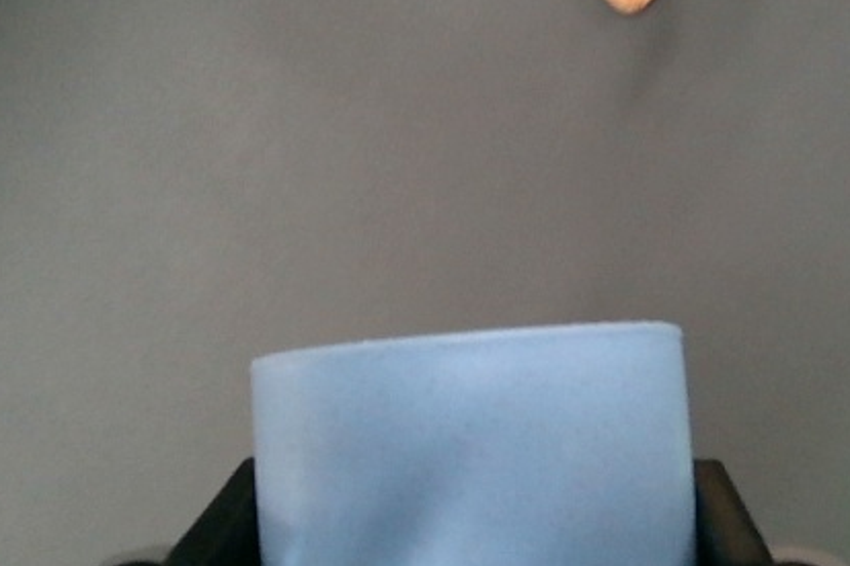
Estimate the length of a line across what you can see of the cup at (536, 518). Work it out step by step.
Real size ≈ 6.9 cm
Endpoints: (261, 534), (693, 509)
Size in pixels = sqrt((693 - 261)^2 + (534 - 509)^2) = 433 px
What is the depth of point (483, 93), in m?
0.51
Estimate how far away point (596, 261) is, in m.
0.53
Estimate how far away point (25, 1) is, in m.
0.50
